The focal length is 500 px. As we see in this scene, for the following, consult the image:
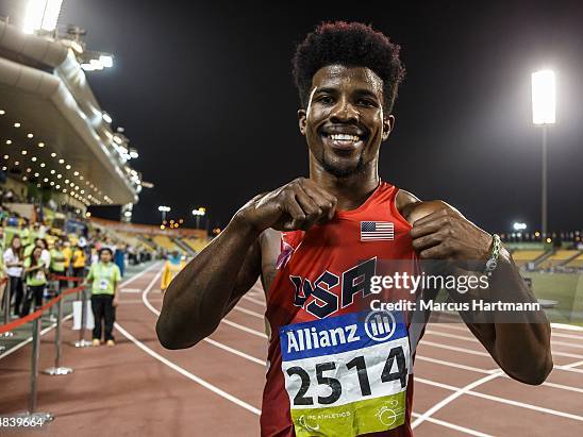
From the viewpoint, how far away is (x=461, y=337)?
36.9ft

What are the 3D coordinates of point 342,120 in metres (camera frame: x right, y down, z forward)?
(0.15, -0.30, 1.52)

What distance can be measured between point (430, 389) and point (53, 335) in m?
7.81

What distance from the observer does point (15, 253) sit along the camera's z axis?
1121 cm

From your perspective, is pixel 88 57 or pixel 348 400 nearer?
pixel 348 400

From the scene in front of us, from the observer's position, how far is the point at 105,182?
4105 centimetres

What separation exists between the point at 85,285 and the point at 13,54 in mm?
10718

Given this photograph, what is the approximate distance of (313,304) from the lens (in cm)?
148

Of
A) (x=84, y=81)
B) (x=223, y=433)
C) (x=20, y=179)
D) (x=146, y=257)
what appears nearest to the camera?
(x=223, y=433)

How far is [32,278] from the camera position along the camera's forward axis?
11.1 metres

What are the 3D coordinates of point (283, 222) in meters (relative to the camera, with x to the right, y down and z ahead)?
(-0.02, 0.01, 1.39)

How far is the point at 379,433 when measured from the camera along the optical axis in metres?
1.46

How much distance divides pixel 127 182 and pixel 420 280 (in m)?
46.7

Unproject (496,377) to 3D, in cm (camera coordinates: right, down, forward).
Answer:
(305, 237, 734)

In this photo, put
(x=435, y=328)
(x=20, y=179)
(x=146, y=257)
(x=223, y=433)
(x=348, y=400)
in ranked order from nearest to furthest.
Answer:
1. (x=348, y=400)
2. (x=223, y=433)
3. (x=435, y=328)
4. (x=20, y=179)
5. (x=146, y=257)

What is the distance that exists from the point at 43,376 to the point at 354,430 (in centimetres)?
691

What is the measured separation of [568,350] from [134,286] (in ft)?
59.9

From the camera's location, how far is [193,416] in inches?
217

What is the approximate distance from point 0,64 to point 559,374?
1704 centimetres

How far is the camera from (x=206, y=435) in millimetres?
4970

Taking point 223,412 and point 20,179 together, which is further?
point 20,179

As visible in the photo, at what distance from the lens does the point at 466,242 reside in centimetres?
136

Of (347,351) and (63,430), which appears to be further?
(63,430)
